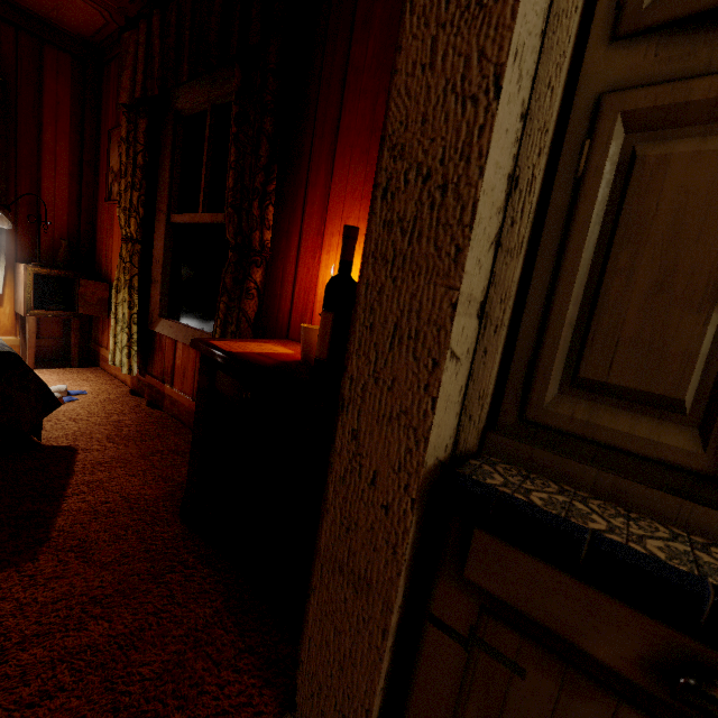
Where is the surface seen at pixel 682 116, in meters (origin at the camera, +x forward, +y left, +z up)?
(0.56, -0.51, 0.38)

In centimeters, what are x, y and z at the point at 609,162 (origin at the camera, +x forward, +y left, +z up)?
(62, -43, 34)

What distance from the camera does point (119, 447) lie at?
213 centimetres

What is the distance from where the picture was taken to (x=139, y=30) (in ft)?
7.72

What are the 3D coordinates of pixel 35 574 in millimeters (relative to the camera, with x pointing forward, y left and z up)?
(1215, 1095, -731)

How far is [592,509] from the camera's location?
0.59 metres

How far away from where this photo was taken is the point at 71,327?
11.1ft

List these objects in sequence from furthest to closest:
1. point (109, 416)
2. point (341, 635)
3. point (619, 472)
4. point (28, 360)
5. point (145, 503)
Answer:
point (28, 360), point (109, 416), point (145, 503), point (341, 635), point (619, 472)

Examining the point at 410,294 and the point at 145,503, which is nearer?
the point at 410,294

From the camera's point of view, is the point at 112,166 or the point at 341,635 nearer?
the point at 341,635

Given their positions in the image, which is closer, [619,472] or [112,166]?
[619,472]

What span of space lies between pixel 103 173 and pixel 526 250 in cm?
412

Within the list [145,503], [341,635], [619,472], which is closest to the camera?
[619,472]

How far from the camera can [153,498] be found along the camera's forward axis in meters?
1.71

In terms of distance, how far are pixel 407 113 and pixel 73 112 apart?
4213mm

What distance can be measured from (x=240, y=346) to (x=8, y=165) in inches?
134

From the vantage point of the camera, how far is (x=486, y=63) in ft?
1.88

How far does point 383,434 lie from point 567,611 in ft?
1.27

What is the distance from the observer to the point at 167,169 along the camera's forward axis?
8.46ft

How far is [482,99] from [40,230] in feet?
13.9

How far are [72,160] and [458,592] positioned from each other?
4578mm

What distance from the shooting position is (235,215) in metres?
1.86

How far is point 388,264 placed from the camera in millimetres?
695
